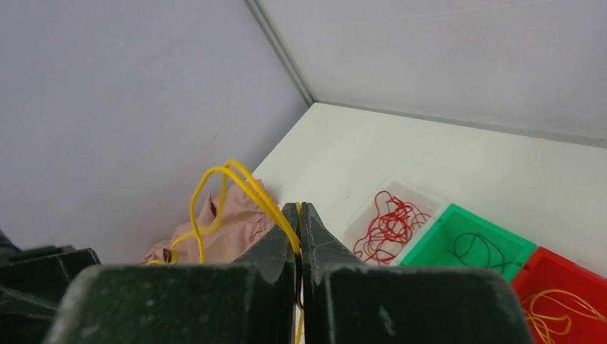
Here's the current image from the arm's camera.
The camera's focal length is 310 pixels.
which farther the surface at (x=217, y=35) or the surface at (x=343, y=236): the surface at (x=217, y=35)
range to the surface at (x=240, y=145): 0.911 metres
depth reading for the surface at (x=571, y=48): 0.445 metres
